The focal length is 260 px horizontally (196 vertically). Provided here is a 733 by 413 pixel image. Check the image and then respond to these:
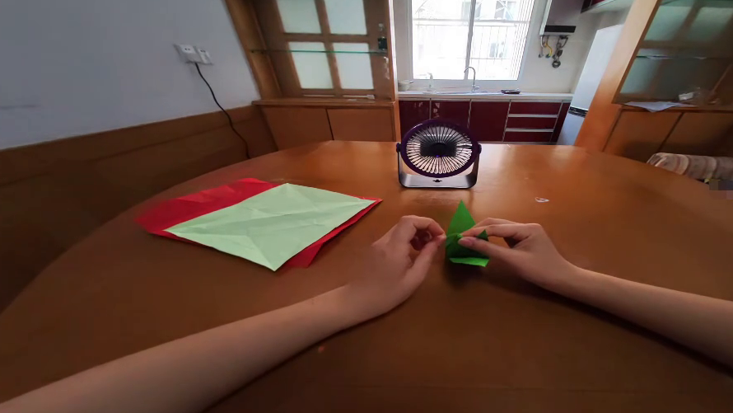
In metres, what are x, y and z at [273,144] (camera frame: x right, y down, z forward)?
(-0.582, -0.551, 1.922)

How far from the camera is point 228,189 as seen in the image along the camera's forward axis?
0.584m

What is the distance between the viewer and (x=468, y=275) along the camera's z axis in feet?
0.973

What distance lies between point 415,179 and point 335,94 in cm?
173.4

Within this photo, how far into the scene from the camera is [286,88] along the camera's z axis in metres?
1.972

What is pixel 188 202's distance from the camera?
0.542 m

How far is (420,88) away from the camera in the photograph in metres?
2.984

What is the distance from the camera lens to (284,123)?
1.811m

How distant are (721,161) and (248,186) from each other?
217.3 centimetres

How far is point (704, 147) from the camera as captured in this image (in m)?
1.251

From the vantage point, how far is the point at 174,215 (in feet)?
1.681

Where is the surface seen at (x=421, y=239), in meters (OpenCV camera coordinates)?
(0.062, 0.048, 0.285)

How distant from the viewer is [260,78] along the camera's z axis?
5.958 feet

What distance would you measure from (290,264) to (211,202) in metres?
0.269

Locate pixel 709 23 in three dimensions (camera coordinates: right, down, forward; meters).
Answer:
(1.954, -1.412, 0.981)
